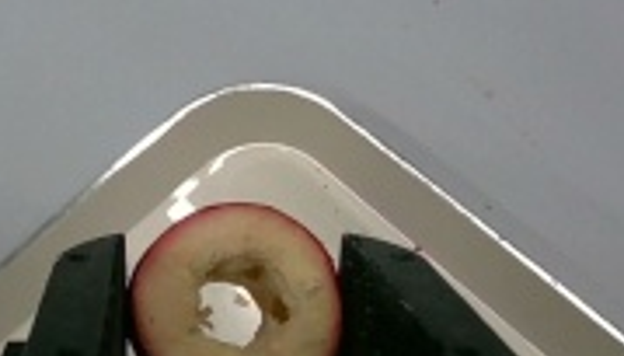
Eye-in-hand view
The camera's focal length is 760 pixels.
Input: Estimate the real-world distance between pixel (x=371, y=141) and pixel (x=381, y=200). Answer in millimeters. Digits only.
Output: 16
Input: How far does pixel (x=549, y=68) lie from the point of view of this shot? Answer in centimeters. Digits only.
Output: 21.7
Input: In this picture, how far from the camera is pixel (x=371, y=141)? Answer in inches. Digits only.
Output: 7.5
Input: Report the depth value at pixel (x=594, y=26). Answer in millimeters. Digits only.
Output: 222
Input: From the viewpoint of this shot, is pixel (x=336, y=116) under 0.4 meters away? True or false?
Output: True.
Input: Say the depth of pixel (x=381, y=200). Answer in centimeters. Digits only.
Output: 19.6
